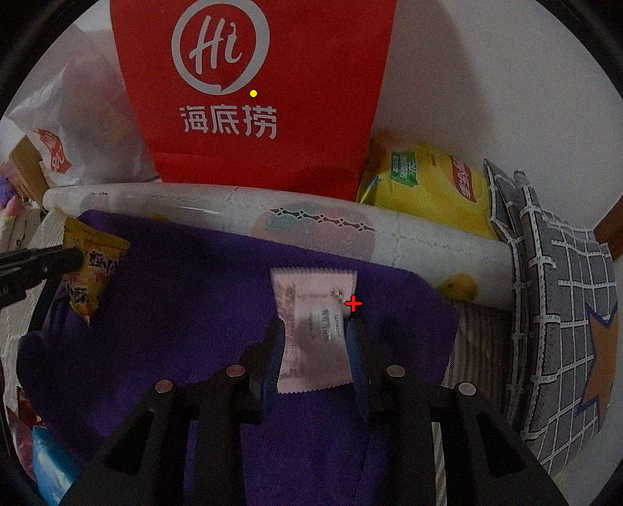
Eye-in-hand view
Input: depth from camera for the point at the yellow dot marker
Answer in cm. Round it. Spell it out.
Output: thirteen centimetres
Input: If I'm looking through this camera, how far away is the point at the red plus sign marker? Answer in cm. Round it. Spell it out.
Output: fifteen centimetres
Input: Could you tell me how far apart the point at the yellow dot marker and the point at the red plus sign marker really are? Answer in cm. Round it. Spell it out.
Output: sixteen centimetres
